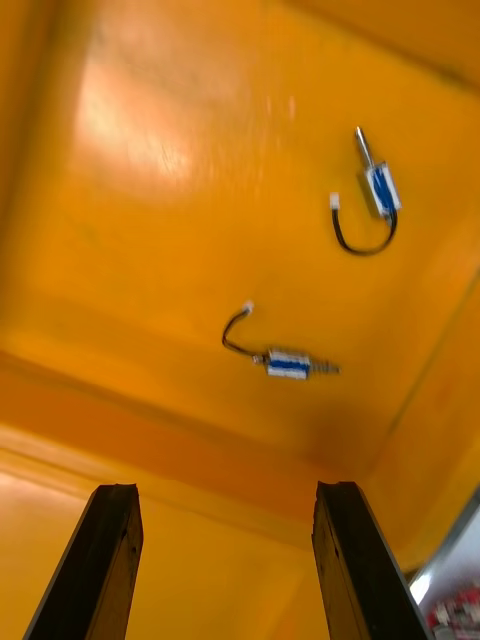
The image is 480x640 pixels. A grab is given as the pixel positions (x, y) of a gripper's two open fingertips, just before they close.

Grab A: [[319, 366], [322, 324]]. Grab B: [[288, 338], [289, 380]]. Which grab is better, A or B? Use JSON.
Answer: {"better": "B", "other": "slips"}

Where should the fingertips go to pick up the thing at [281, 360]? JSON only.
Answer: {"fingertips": [[283, 383], [289, 334]]}

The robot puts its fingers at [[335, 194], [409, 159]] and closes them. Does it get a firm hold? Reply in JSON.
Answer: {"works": true}

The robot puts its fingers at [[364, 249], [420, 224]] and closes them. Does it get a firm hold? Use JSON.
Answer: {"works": false, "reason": "misses"}

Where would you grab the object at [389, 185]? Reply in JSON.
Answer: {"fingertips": [[346, 192], [400, 167]]}

